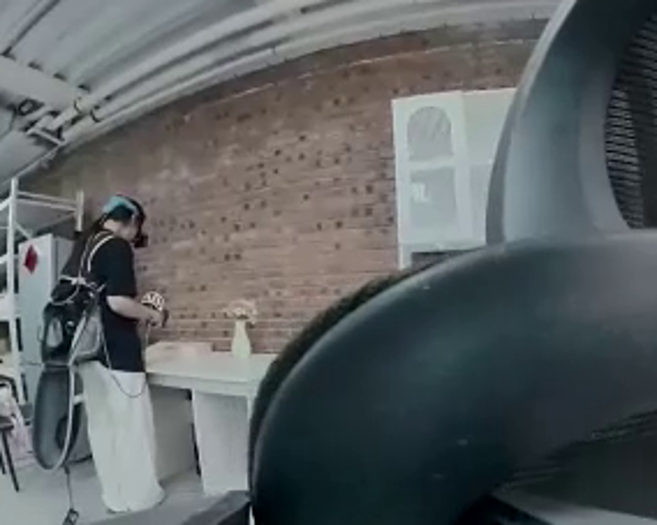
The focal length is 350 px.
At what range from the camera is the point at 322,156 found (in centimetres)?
200.8

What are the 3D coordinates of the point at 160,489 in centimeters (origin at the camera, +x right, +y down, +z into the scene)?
(-90.3, 115.0, 150.2)

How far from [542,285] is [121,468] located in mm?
1956

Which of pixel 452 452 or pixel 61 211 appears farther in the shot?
pixel 61 211

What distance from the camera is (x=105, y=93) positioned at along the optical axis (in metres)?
2.23

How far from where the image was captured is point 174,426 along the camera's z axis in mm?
1841

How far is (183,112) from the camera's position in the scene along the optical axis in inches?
96.32

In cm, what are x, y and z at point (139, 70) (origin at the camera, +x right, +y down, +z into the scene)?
(-121.3, -127.4, 206.5)

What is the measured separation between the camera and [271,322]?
2034mm

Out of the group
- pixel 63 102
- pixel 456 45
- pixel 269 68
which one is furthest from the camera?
pixel 63 102

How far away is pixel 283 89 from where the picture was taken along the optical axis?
2.15m

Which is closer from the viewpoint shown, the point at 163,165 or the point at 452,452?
the point at 452,452

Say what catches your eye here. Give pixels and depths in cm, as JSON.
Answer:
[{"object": "person", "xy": [119, 348], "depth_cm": 147.5}, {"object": "armrest", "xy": [533, 361], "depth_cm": 5.7}]

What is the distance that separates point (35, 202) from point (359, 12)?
275.7cm

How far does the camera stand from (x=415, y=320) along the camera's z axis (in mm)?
64

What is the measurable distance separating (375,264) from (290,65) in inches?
55.26

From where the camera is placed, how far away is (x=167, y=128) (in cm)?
248.9

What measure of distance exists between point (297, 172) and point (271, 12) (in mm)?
882
